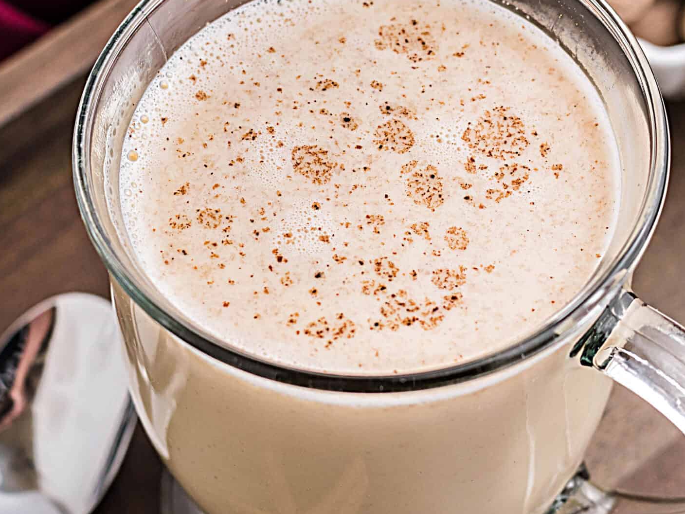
the mug rim at x=421, y=377 / the creamy beige drink at x=366, y=268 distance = 1.4 inches
